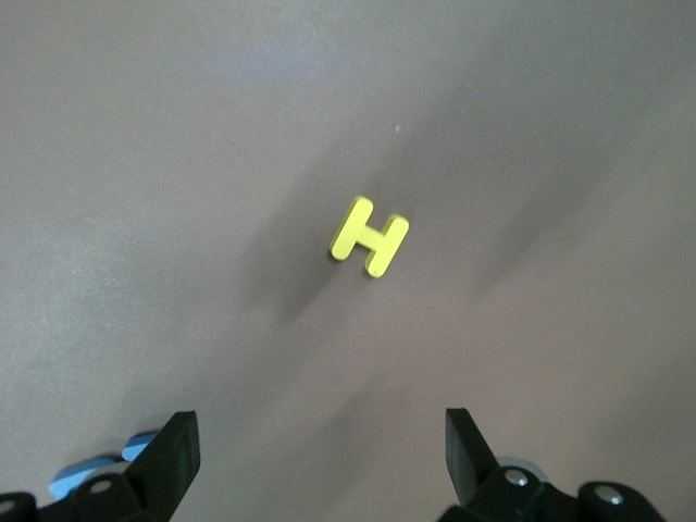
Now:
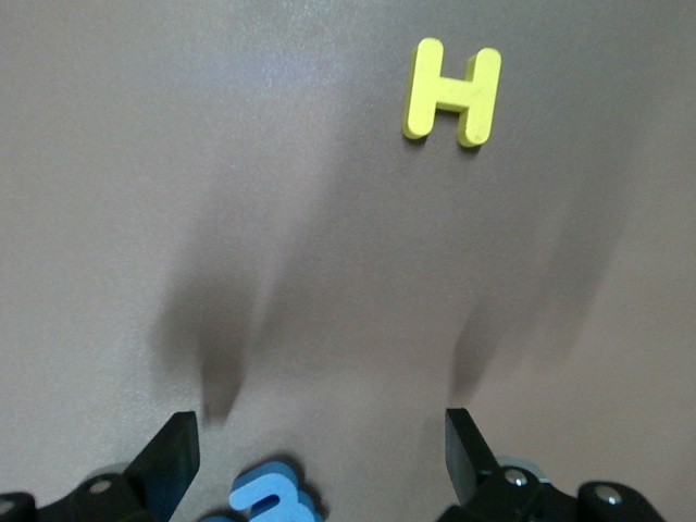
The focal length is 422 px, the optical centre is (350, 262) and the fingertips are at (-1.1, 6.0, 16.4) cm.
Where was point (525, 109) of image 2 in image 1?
[416, 260]
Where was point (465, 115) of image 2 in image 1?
[373, 255]
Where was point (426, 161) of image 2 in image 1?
[339, 274]
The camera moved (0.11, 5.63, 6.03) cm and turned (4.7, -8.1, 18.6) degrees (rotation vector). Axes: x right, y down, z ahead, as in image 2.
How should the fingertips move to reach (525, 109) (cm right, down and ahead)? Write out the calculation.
Same point in image 1: (416, 260)
Lens distortion: small
With the camera's turn undone = (416, 260) rotated by (-4.7, 8.1, -18.6) degrees = (479, 263)
Shift in y = 263 - 109 = 154 px
Pixels from centre = 263 - 262 = 1 px
Depth = (focal length * move down - pixels from centre * move ahead) / shift = (422 * 5.63 - 1 * 6.03) / 154 = (2375.86 - 6.03) / 154 = 2369.83 / 154 = 15.4 cm
Right of the camera ~ 6.5 cm
Down from the camera ~ -5.7 cm
From the fingertips = (right, down, depth) - fingertips = (6.5, -5.7, 15.4) - (-1.1, 6.0, 16.4) = (7.6, -11.7, -1.0) cm
Is that point where the fingertips would close? no
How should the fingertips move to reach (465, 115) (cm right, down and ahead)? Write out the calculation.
Same point in image 1: (373, 255)
Lens distortion: small
With the camera's turn undone = (373, 255) rotated by (-4.7, 8.1, -18.6) degrees = (435, 272)
Shift in y = 272 - 115 = 157 px
Pixels from centre = 272 - 262 = 10 px
Depth = (focal length * move down - pixels from centre * move ahead) / shift = (422 * 5.63 - 10 * 6.03) / 157 = (2375.86 - 60.3) / 157 = 2315.56 / 157 = 14.7 cm
Right of the camera = (x - centre x) * depth / focal length = (465 - 350) * 14.7 / 422 = 4.0 cm
Down from the camera = (y - centre y) * depth / focal length = (115 - 262) * 14.7 / 422 = -5.1 cm
From the fingertips = (right, down, depth) - fingertips = (4.0, -5.1, 14.7) - (-1.1, 6.0, 16.4) = (5.1, -11.1, -1.7) cm
Is that point where the fingertips would close? no
